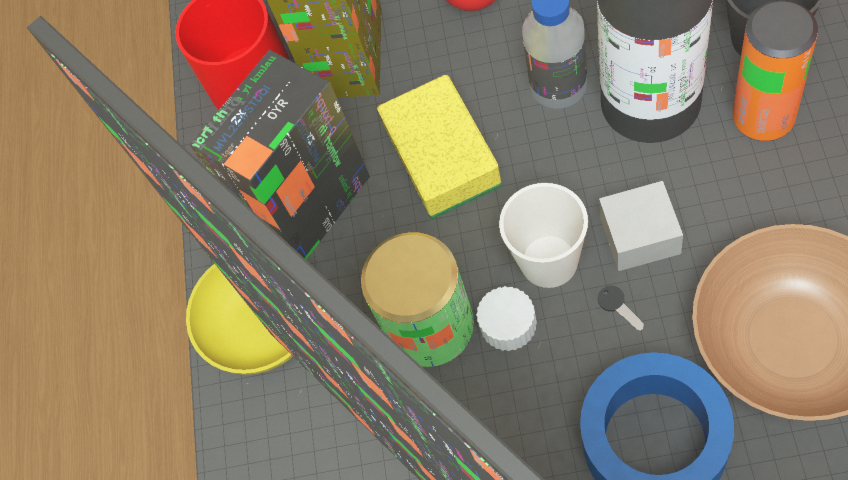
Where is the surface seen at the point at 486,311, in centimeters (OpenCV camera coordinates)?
(5.1, 5.8, 93.1)

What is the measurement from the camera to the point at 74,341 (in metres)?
2.016

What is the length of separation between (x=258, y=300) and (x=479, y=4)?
0.502m

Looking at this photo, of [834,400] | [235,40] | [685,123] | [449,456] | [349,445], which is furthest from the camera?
[235,40]

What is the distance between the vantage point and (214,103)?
107.5 cm

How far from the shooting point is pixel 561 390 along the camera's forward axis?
0.918 metres

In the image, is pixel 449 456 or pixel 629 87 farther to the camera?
pixel 629 87

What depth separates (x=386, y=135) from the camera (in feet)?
3.429

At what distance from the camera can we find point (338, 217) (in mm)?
1016

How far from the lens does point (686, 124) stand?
0.989 m

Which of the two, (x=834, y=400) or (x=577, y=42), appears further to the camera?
(x=577, y=42)

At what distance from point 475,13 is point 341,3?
7.47 inches

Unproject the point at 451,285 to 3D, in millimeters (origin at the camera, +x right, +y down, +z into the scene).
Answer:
(20, 34, 853)

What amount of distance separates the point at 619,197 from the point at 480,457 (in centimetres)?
58.1

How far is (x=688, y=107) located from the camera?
96.5 cm

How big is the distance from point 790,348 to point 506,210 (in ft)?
0.811

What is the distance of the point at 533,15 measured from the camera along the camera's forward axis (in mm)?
941
